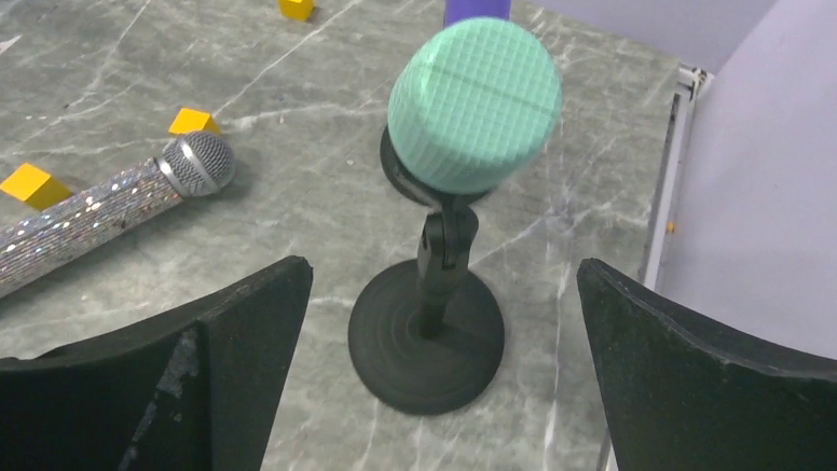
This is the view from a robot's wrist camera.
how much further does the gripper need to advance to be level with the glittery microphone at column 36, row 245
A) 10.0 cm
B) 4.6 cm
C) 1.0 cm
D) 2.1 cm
A)
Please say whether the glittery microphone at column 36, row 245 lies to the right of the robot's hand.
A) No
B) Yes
A)
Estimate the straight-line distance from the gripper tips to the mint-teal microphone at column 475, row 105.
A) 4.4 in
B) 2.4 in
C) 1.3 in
B)
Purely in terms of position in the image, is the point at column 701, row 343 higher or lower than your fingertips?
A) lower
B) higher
A)
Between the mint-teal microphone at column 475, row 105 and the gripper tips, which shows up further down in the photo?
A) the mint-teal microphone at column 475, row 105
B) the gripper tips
B)
